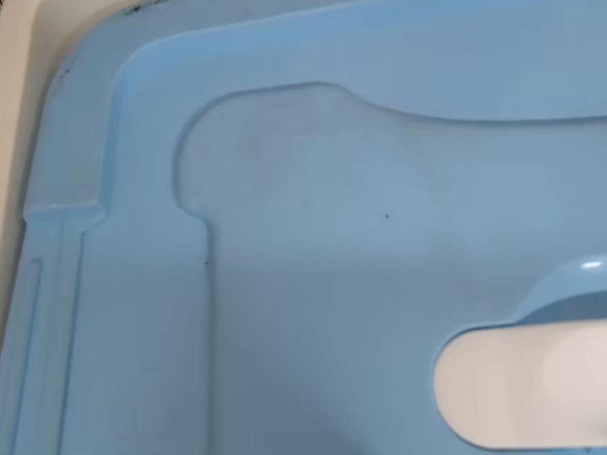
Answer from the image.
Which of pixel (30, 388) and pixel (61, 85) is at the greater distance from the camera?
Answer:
Pixel (61, 85) is farther.
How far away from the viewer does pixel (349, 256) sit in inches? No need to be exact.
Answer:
The camera is 5 inches from pixel (349, 256).
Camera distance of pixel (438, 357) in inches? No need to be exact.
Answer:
Pixel (438, 357) sits about 4 inches away.
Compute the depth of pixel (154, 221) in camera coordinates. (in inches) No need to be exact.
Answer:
The camera is 5 inches from pixel (154, 221).
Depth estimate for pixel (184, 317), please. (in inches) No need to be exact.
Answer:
Close to 4 inches.
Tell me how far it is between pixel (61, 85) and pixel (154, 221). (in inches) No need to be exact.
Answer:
approx 2 inches
